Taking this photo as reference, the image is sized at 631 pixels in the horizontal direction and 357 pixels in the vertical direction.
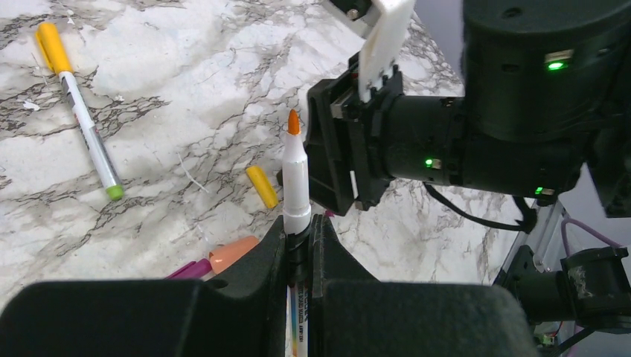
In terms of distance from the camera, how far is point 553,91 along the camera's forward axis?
0.124 meters

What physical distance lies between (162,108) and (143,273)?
0.138 m

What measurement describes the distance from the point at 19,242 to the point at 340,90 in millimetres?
216

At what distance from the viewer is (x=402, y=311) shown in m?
0.032

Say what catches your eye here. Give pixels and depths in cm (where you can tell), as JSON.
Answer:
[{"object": "white pen", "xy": [295, 178], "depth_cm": 10.4}, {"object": "purple pen", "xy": [190, 269], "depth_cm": 23.3}, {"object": "orange-pink cap", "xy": [232, 253]}, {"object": "loose yellow pen cap", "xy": [261, 186], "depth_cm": 29.6}]

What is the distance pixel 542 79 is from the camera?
120 millimetres

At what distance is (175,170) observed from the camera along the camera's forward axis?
0.863 feet

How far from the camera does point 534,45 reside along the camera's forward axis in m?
0.109

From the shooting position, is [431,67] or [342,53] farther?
[431,67]

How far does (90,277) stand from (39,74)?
0.507 ft

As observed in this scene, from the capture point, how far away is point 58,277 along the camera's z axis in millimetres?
198

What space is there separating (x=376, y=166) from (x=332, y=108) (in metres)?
0.050

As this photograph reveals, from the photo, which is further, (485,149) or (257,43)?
(257,43)

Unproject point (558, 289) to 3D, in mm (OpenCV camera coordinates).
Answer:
(306, 137, 407)

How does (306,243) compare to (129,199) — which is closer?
(306,243)

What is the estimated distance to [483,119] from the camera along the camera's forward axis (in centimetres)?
15.0

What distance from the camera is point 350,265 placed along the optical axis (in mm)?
88

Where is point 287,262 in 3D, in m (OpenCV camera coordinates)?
(-0.010, 0.025, 0.100)
